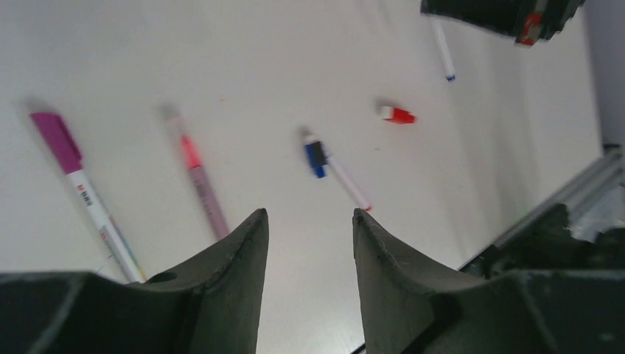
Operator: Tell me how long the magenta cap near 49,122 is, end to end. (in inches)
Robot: About 1.6 inches.
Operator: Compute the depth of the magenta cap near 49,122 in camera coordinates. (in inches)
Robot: Approximately 7.9 inches.
